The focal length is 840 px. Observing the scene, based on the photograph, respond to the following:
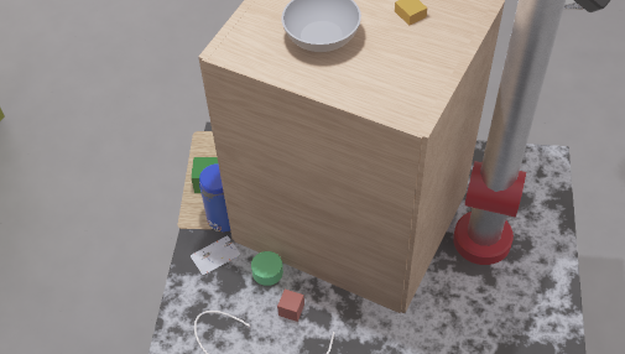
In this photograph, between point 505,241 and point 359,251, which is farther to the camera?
point 505,241

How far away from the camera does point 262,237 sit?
1585 mm

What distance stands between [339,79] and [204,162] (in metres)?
0.56

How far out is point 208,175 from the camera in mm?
1580

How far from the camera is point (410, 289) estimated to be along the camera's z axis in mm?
1503

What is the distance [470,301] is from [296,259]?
0.33 m

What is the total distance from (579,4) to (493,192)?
0.35m

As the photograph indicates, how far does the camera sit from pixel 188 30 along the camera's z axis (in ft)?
9.59

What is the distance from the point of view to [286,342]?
1.52 m

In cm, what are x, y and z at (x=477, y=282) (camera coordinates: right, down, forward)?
(30.9, 19.9, 158.9)

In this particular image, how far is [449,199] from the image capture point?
1.55 m

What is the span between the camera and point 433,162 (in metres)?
1.26

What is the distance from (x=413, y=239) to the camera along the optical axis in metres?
1.35

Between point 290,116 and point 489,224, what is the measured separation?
19.16 inches

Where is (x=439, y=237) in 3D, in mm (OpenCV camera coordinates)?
(242, 115, 1608)
